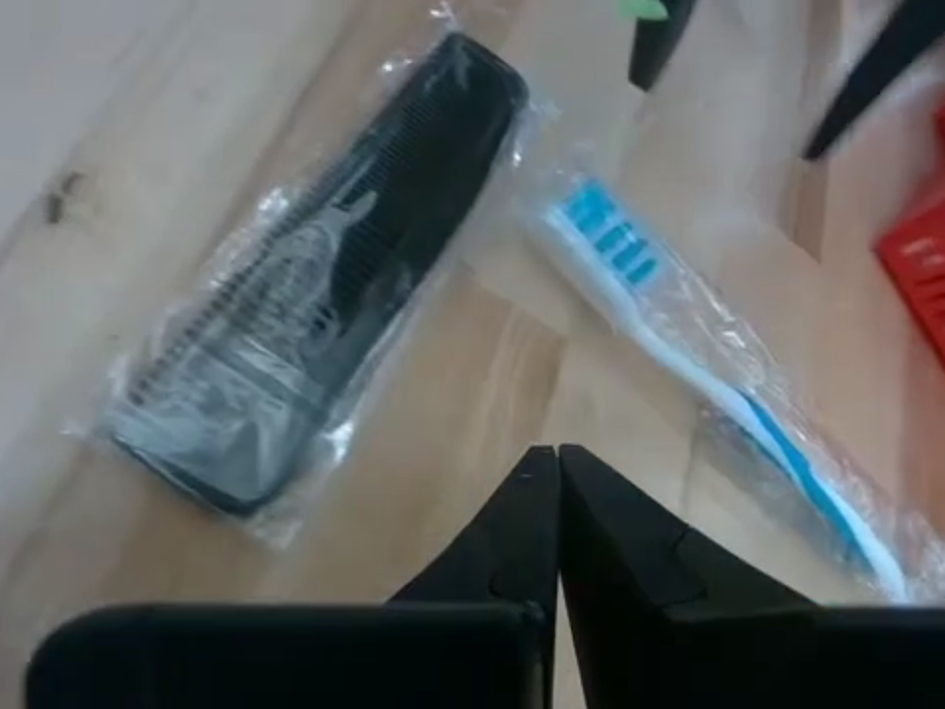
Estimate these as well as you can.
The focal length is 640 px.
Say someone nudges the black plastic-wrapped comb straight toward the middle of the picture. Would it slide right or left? Right.
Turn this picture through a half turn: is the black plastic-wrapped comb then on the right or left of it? Right.
